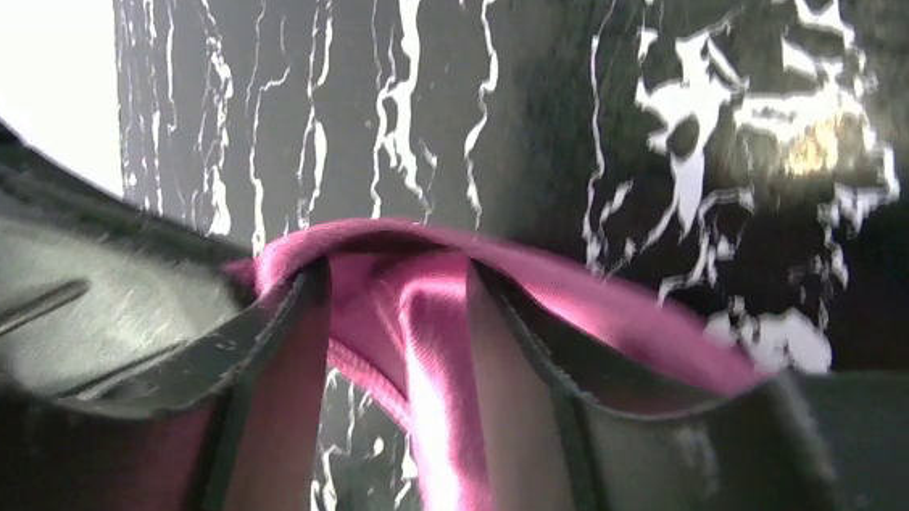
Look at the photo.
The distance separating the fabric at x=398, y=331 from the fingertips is 2 centimetres.
